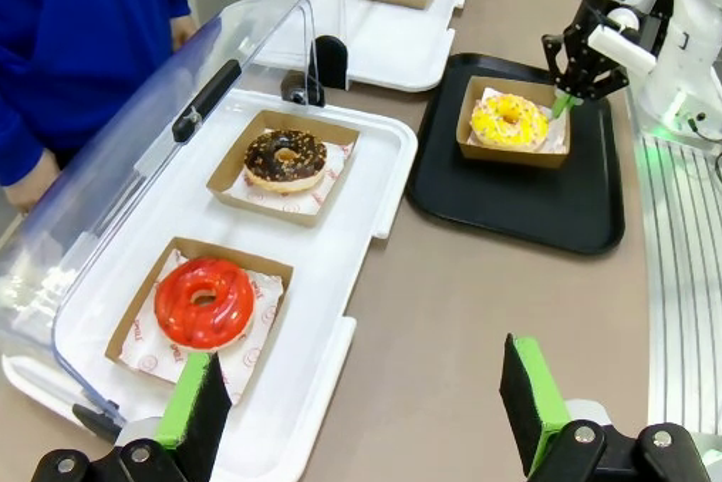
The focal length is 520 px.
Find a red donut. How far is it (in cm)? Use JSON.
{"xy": [205, 300], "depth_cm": 45.8}
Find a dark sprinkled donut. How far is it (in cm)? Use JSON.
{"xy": [282, 154], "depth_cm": 58.5}
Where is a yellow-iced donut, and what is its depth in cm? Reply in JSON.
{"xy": [509, 121], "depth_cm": 59.2}
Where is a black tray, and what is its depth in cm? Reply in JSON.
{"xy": [569, 208], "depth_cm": 56.3}
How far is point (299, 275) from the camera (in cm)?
50.4
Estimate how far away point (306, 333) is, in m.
0.46
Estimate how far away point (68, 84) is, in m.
0.61
